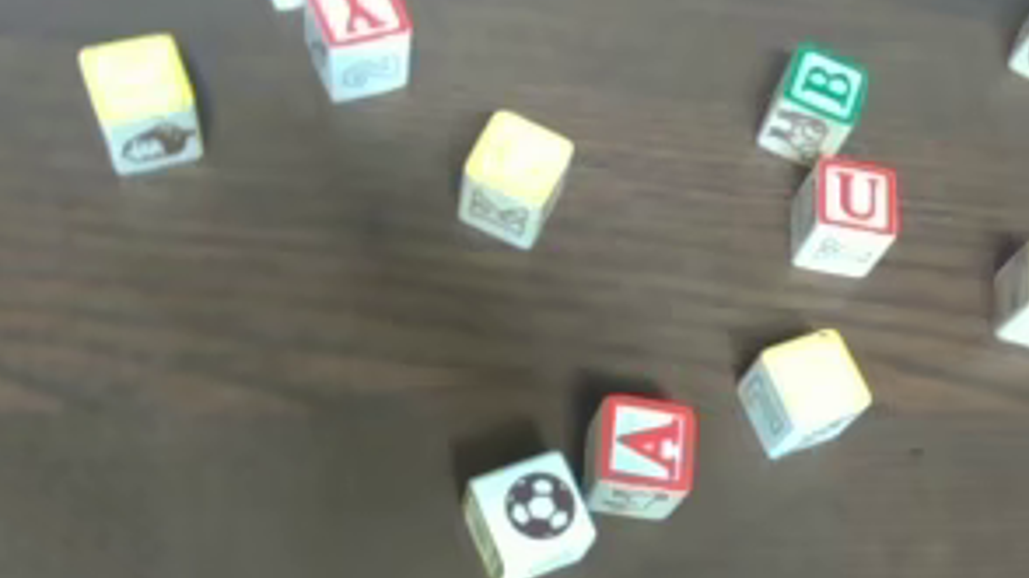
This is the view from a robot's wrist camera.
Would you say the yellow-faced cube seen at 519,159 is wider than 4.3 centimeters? Nope.
